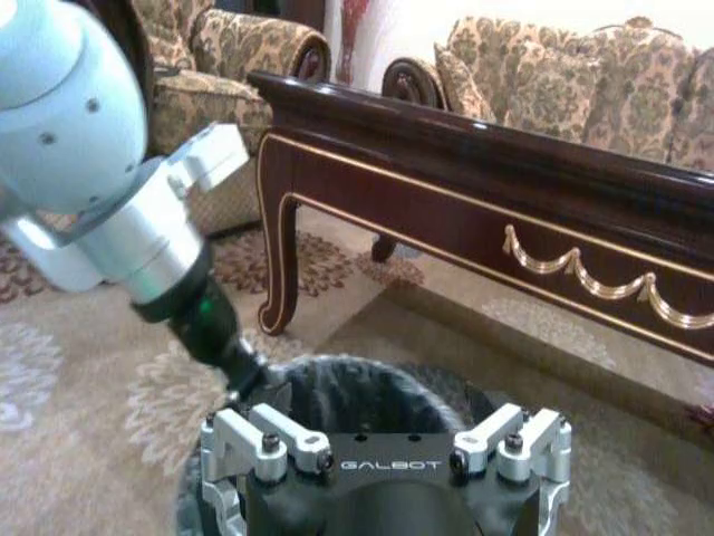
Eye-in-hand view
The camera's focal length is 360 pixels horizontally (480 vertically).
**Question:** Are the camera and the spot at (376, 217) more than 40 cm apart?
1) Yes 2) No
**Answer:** 1

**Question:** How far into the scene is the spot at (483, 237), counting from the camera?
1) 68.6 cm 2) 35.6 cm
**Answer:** 1

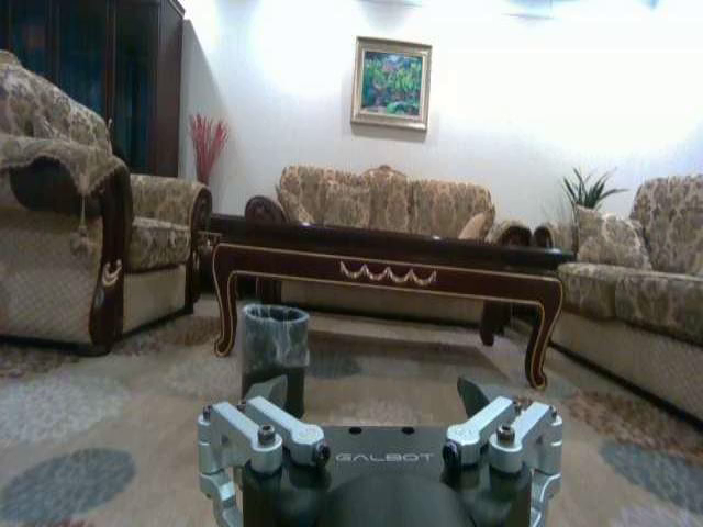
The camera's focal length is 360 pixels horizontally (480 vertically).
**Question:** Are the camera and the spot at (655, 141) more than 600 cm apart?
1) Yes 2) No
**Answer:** 2

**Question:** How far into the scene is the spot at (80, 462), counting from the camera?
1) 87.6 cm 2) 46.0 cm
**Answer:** 1

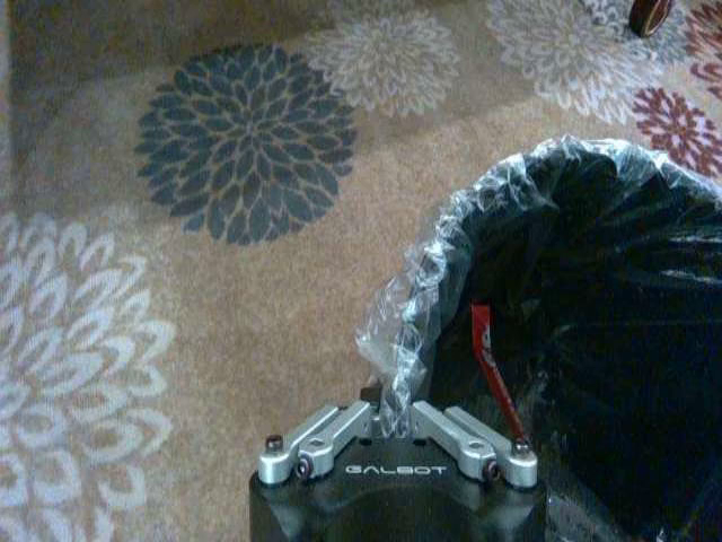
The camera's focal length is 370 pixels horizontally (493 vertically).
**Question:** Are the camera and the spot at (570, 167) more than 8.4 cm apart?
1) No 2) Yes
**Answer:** 2

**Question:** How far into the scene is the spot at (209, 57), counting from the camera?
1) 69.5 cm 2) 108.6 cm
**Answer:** 1

